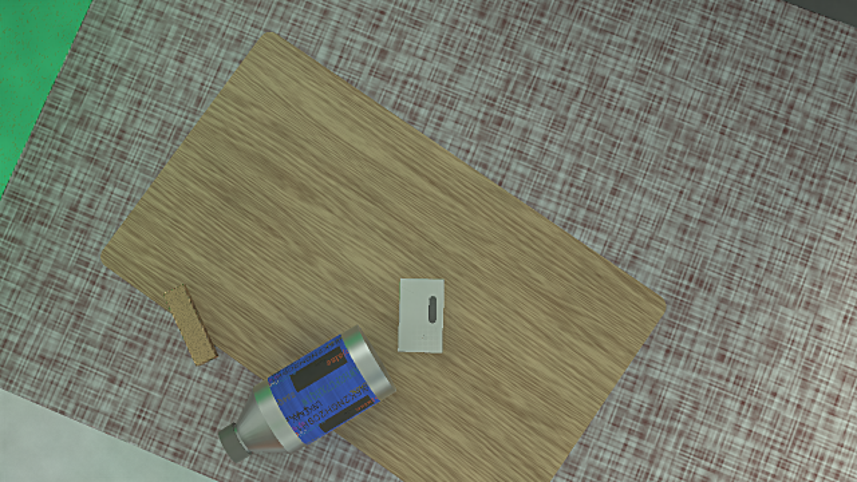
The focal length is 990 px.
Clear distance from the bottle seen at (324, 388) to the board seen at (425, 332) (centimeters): 1.7
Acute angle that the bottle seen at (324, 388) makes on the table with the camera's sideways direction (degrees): 31
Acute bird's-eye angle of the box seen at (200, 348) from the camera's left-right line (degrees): 64
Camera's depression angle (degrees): 83
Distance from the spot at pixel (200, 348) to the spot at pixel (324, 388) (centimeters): 12.8
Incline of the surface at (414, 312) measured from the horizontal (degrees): 0
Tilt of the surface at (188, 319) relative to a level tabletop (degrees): 1
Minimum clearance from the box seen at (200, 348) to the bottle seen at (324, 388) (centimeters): 4.7
